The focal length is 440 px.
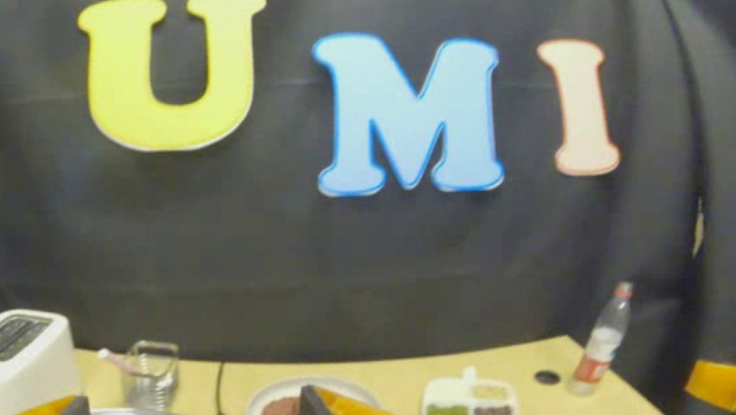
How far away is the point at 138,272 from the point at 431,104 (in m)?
0.639

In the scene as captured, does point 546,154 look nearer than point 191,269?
No

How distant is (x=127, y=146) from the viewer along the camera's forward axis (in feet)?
2.133

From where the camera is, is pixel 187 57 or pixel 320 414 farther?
pixel 187 57

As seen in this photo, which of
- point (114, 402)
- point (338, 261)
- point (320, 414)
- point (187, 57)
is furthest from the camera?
point (338, 261)

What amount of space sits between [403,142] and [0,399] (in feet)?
2.517

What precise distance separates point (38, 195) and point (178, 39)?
42.4 cm

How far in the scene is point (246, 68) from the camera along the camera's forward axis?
2.241ft

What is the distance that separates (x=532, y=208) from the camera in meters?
0.868

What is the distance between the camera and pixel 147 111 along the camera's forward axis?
25.56 inches

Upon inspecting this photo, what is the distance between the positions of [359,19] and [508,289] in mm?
660

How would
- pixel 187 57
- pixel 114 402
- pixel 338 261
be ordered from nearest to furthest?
pixel 114 402, pixel 187 57, pixel 338 261

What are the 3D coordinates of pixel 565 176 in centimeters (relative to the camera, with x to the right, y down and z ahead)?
(44.3, -6.7, 87.8)

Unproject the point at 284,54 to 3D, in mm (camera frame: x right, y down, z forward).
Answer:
(-131, -301, 703)

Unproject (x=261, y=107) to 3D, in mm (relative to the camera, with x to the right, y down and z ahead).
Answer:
(-176, -194, 705)

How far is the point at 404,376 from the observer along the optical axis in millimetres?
778

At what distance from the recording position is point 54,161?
62.0cm

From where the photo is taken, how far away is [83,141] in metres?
0.630

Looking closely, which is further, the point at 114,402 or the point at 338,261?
the point at 338,261

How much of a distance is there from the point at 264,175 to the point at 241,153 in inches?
2.28

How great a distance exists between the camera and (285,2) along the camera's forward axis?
2.265 feet

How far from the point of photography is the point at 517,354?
87.7 cm

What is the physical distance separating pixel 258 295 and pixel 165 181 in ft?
0.941
